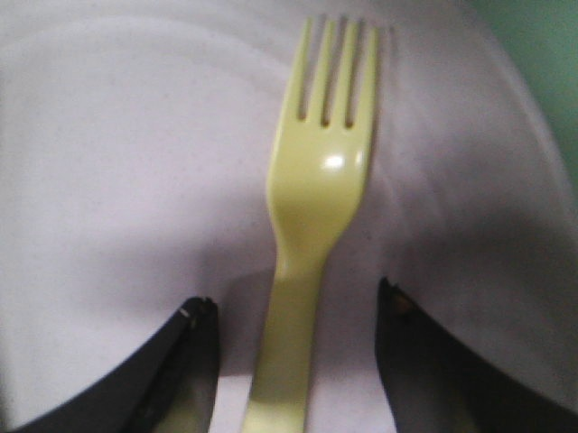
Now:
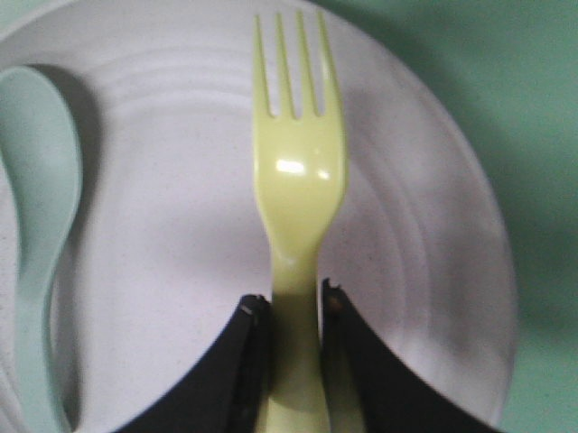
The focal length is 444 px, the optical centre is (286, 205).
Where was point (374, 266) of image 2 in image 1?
[374, 248]
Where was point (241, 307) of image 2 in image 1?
on the gripper
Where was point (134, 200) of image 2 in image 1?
[34, 183]
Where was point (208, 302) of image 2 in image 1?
[153, 312]
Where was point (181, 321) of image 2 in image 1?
[122, 339]
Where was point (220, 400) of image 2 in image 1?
on the gripper
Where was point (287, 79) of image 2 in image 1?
moved
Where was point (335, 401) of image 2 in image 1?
on the gripper
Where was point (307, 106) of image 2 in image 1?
moved
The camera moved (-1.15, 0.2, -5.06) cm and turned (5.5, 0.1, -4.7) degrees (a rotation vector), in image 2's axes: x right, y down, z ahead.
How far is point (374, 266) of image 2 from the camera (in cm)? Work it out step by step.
Same point in image 1: (374, 248)
Lens distortion: small
With the camera's turn undone = (374, 248) rotated by (-5.5, -0.1, 4.7) degrees = (369, 299)
Disparity in y = 299 - 266 = 33 px
Pixels from centre = 299 - 205 = 94 px
Depth = (focal length · move down - pixels from centre · move ahead) / disparity = (444 · 0.2 - 94 · (-5.06)) / 33 = (88.8 - (-475.64)) / 33 = 564.44 / 33 = 17.1 cm
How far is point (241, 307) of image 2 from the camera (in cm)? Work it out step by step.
Same point in image 1: it moves with the camera, so can't triangulate
Depth ≈ 10.5 cm
